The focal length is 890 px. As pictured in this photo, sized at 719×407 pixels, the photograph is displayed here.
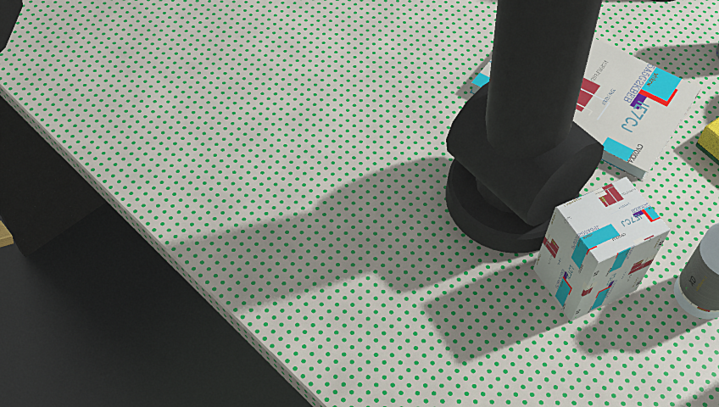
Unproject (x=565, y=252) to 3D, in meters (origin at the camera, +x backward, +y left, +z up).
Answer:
(-0.864, -0.199, -0.047)

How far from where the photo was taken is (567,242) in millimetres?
853

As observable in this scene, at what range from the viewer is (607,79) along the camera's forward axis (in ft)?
3.539

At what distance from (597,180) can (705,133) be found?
13.6 centimetres

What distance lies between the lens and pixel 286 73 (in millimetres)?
1096

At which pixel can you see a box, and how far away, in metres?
(599, 248), 0.824 metres

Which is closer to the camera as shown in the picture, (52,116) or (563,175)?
(563,175)

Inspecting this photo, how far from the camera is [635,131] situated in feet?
3.388

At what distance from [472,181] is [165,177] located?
34.1 centimetres

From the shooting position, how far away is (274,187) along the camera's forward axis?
0.997 metres

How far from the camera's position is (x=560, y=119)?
814 mm

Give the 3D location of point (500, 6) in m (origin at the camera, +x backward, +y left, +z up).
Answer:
(-0.731, -0.115, 0.161)

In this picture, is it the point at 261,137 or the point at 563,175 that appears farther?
the point at 261,137

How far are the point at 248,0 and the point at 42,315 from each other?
2.839 feet

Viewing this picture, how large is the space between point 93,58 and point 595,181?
24.44 inches

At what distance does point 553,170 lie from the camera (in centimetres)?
84.7

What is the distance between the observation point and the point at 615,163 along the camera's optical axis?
1.022 metres

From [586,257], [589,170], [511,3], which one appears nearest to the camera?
[511,3]
